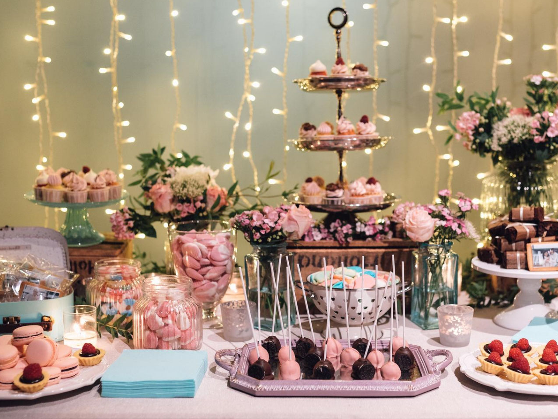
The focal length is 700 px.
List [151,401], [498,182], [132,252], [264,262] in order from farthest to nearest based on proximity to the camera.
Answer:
[132,252] → [498,182] → [264,262] → [151,401]

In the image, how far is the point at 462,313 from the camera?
1983 millimetres

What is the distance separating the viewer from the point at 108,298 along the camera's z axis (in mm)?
2140

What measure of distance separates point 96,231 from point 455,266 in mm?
1381

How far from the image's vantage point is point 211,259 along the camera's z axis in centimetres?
226

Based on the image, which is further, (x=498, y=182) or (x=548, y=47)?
(x=548, y=47)

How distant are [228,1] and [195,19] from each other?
175mm

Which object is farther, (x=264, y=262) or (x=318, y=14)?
(x=318, y=14)

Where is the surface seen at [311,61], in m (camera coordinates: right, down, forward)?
(0.15, -0.69, 3.27)

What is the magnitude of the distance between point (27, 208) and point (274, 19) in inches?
58.4

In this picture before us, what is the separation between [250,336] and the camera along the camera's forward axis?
6.90ft

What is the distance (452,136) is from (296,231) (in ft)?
2.72

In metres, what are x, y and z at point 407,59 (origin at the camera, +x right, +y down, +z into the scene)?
(0.60, -0.70, 3.26)

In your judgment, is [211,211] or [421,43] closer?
[211,211]

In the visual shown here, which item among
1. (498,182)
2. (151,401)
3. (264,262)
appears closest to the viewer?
(151,401)

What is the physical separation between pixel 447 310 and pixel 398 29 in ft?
5.50

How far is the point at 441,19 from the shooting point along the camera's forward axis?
10.6 feet

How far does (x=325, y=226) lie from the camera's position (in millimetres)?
2489

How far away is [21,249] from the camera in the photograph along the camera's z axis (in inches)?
90.3

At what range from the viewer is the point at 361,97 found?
3274mm

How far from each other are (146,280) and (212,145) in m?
1.46

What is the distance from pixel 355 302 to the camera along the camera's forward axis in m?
2.00

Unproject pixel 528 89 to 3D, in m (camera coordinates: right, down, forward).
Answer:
(1.14, -0.55, 3.15)
